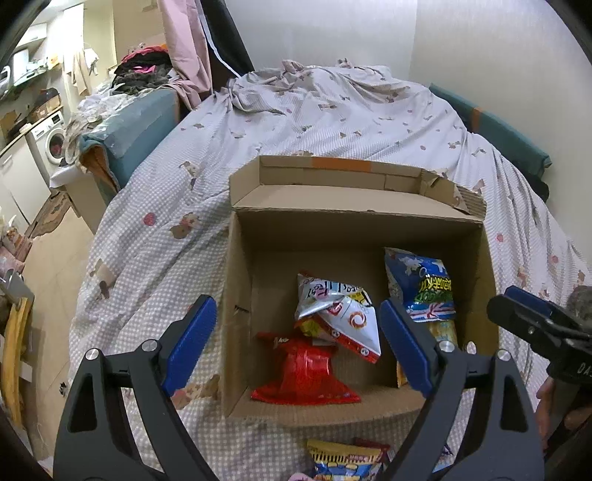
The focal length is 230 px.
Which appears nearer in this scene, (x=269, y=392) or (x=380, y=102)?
(x=269, y=392)

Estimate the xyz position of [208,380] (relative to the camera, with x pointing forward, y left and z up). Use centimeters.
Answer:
(20.6, 10.1, -16.1)

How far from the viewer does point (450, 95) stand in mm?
921

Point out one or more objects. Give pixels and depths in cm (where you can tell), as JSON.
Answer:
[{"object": "red packet", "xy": [303, 374], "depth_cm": 18.0}, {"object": "washing machine", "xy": [48, 141]}, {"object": "open cardboard box", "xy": [241, 296], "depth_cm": 21.3}, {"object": "teal cushion", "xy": [130, 130], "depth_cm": 31.8}, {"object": "dotted cover", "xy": [333, 122], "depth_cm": 71.2}, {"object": "blue packet", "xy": [426, 285], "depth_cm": 20.7}]

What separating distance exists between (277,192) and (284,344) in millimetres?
173

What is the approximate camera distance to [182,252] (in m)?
0.318

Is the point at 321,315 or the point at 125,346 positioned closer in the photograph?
the point at 321,315

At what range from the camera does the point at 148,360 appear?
0.058 metres

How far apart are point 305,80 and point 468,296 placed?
106.4cm

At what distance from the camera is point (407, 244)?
26.3 centimetres

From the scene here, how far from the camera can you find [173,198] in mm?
369

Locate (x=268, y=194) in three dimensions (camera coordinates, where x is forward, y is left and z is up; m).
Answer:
(0.267, 0.035, 0.051)

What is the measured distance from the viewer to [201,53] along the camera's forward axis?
702 millimetres

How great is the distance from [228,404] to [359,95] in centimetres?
120.6

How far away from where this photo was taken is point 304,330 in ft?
0.691

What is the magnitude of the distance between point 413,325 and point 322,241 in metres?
0.182

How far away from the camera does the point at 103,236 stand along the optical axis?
0.270 meters

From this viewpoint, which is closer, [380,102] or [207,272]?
[207,272]
